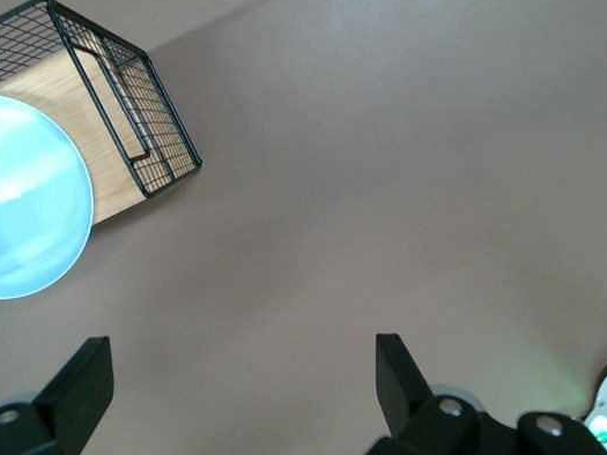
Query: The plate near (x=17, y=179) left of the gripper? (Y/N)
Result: Y
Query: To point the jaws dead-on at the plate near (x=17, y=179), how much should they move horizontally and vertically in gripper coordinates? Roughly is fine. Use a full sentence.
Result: The in-plane displacement from the gripper axis to the plate near (x=17, y=179) amounts to 22 centimeters to the left and 3 centimeters up.
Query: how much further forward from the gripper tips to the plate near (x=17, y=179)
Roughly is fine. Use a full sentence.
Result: The remaining forward travel before the fingers are even with the plate near (x=17, y=179) is 25 centimeters.
